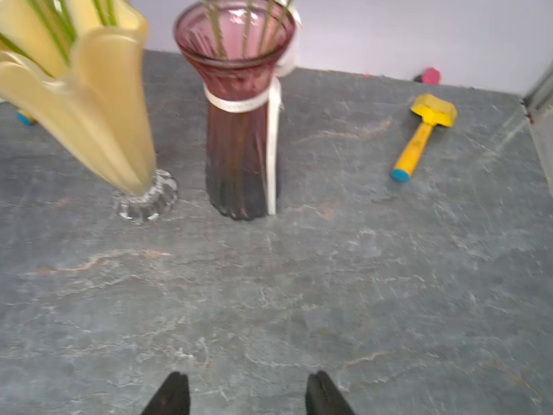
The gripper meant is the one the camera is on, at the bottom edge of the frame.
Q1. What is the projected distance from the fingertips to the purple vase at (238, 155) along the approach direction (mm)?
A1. 241

